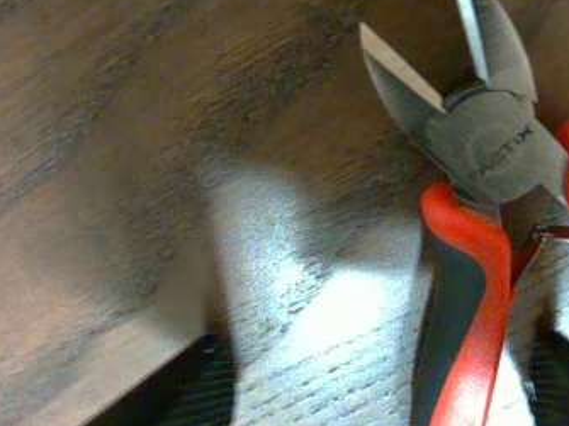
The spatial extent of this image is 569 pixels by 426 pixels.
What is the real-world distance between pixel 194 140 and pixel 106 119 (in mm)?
12

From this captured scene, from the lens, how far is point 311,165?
80 millimetres

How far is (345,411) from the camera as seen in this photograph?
103 mm

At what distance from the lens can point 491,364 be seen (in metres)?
0.078

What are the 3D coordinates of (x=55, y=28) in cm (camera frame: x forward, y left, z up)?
(7.6, 3.0, 2.4)

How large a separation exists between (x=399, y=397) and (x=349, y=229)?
3.6cm

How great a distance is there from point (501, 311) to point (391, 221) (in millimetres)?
21

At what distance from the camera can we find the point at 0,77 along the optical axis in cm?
8.1

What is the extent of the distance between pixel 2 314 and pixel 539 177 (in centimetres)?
9.0

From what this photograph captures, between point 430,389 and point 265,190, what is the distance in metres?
0.040

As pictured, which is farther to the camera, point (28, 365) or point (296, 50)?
point (28, 365)

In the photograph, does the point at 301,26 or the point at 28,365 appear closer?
the point at 301,26

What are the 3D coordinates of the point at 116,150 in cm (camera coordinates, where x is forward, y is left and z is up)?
(8.4, 2.4, 0.9)

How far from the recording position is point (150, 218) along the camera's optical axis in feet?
0.291

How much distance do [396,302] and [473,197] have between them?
0.028 meters

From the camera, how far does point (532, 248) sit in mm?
78

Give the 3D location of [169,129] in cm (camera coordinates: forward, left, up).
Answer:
(8.1, 1.6, 1.2)

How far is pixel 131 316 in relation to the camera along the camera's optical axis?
0.324 feet

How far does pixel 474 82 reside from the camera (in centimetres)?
6.6

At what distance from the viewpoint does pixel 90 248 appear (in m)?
0.093
